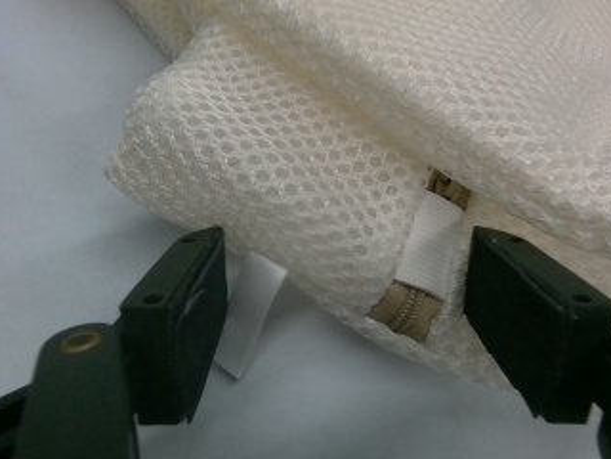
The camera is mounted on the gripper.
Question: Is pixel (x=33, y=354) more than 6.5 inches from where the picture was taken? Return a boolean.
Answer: false

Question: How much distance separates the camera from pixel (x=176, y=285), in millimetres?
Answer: 72 millimetres

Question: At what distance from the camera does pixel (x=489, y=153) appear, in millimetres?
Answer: 88 millimetres

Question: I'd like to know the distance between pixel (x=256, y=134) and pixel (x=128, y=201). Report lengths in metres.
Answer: 0.050 metres

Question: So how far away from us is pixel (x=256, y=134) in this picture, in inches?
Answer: 4.4 inches

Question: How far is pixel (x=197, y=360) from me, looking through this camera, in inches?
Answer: 3.1 inches

